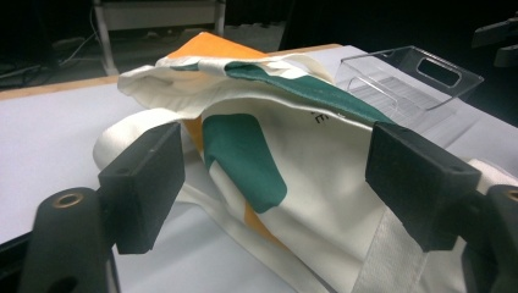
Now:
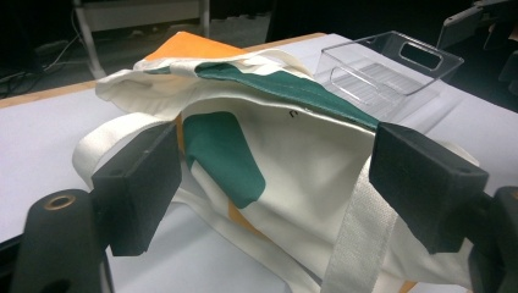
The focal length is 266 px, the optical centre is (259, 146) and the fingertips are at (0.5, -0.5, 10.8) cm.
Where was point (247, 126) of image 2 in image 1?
[269, 129]
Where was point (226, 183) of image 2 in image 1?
[246, 186]
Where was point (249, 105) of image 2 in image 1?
[274, 108]
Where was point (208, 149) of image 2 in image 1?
[228, 150]
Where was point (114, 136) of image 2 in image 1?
[137, 129]
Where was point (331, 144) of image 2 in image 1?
[359, 151]
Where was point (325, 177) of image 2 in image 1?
[350, 186]
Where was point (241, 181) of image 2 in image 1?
[261, 185]
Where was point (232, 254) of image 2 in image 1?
[244, 260]
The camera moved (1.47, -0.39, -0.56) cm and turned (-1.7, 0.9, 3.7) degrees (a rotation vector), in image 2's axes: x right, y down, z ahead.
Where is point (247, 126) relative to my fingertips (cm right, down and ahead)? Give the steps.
Match in image 1: (269, 129)
Lens distortion: small
Without the rotation = (269, 129) rotated by (1.7, -0.9, -3.7) degrees = (263, 121)
Shift in x = 263 - 247 = 16 px
Pixels from centre = 263 - 259 = 4 px
Depth = (focal length · move right - pixels from centre · move ahead) / shift = (266 · 1.47 - 4 · (-0.56)) / 16 = (391.02 - (-2.24)) / 16 = 393.26 / 16 = 24.6 cm
Right of the camera = (x - centre x) · depth / focal length = (247 - 259) · 24.6 / 266 = -1.1 cm
Down from the camera = (y - centre y) · depth / focal length = (126 - 146) · 24.6 / 266 = -1.8 cm
Offset = (right, down, depth) - fingertips = (-1.1, -1.8, 24.6) - (0.5, -0.5, 10.8) = (-1.6, -1.3, 13.8) cm
Is that point where the fingertips would close? no
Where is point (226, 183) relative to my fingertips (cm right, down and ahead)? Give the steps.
Match in image 1: (246, 186)
Lens distortion: small
Without the rotation = (246, 186) rotated by (1.7, -0.9, -3.7) degrees = (244, 179)
Shift in x = 244 - 226 = 18 px
Pixels from centre = 244 - 259 = -15 px
Depth = (focal length · move right - pixels from centre · move ahead) / shift = (266 · 1.47 - (-15) · (-0.56)) / 18 = (391.02 - 8.4) / 18 = 382.62 / 18 = 21.3 cm
Right of the camera = (x - centre x) · depth / focal length = (226 - 259) · 21.3 / 266 = -2.6 cm
Down from the camera = (y - centre y) · depth / focal length = (183 - 146) · 21.3 / 266 = 3.0 cm
Offset = (right, down, depth) - fingertips = (-2.6, 3.0, 21.3) - (0.5, -0.5, 10.8) = (-3.1, 3.5, 10.5) cm
Is that point where the fingertips would close? no
